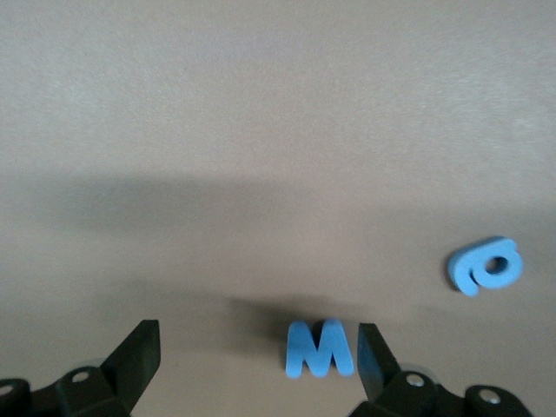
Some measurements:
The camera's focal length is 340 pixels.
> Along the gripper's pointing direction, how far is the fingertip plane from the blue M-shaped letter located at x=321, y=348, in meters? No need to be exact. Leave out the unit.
0.02
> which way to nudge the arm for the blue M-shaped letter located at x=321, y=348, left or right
right
